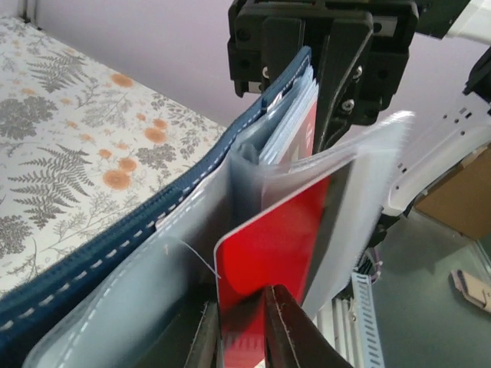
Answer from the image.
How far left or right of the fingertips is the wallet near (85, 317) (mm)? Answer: left 30
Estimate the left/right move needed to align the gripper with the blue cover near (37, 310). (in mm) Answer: left 36
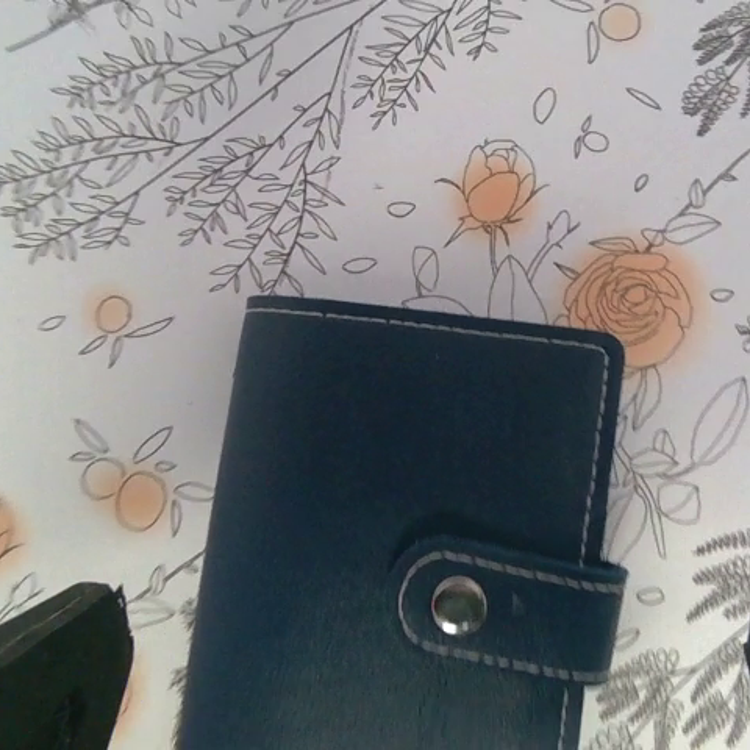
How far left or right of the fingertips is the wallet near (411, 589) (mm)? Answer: left 6
